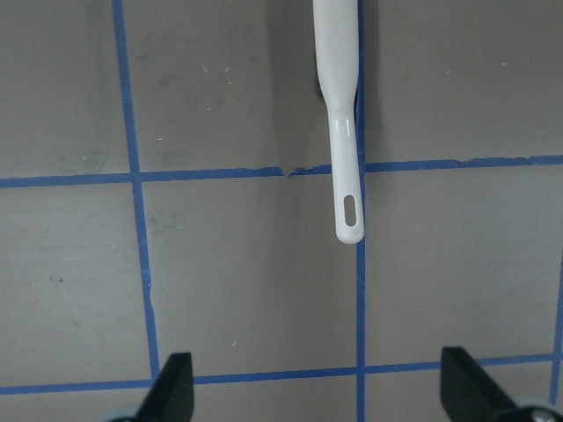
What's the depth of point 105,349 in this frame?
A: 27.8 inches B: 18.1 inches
B
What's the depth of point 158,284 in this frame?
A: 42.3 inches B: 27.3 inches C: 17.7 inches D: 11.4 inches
C
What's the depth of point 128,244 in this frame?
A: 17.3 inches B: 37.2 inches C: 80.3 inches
A
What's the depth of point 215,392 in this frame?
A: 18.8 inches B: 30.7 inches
A
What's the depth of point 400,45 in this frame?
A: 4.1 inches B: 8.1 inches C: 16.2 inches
C
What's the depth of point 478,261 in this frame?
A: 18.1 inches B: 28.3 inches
A
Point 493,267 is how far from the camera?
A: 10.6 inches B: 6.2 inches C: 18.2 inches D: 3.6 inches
C
